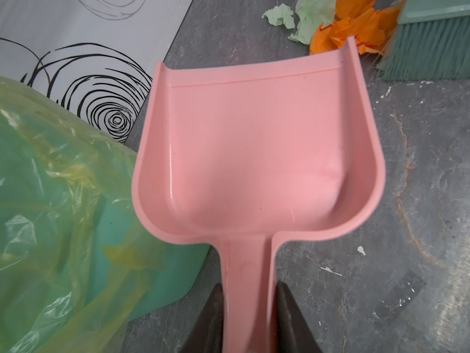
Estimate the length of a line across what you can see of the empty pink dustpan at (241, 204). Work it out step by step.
Actual span ≈ 12.6 cm
Edges: (138, 218), (384, 186)
Apparent span = √((384 - 138)² + (218 - 186)²) = 248 px
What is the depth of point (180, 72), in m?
0.16
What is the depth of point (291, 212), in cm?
12.6
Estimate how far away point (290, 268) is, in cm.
27.4
